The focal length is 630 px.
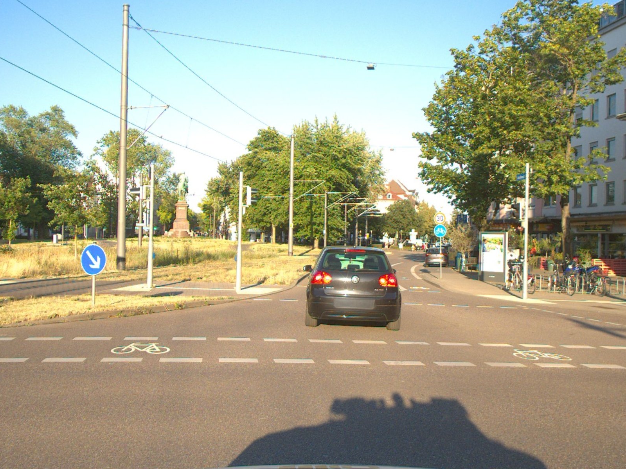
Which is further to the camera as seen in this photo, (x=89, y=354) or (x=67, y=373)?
(x=89, y=354)

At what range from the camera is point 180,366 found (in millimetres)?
7304

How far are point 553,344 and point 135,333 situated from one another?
6677 millimetres

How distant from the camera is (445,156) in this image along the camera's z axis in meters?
41.6

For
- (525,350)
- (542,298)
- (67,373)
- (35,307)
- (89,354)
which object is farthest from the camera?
(542,298)

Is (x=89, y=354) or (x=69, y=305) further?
(x=69, y=305)

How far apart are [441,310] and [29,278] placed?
1369 cm

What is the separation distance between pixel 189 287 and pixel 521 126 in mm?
17575

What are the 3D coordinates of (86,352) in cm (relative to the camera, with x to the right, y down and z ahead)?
(-293, 145, 808)

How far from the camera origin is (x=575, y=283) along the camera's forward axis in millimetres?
24244

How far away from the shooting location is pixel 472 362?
8.36 m

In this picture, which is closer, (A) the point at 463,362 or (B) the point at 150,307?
(A) the point at 463,362

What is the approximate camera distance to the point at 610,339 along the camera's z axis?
11352 millimetres

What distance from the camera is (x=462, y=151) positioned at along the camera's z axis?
38.5 m

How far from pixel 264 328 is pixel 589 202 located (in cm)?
4254

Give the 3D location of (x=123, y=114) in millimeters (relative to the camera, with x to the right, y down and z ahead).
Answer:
(-8474, -5112, 27968)

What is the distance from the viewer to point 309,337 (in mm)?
10102

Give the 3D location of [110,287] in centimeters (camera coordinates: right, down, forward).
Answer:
(-590, 148, 1820)

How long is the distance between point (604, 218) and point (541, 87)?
1779 centimetres

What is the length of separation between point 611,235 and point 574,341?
44240 mm

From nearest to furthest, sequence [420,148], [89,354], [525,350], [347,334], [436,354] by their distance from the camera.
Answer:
[89,354] < [436,354] < [525,350] < [347,334] < [420,148]

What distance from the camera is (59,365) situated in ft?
23.8

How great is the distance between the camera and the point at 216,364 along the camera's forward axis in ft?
24.5
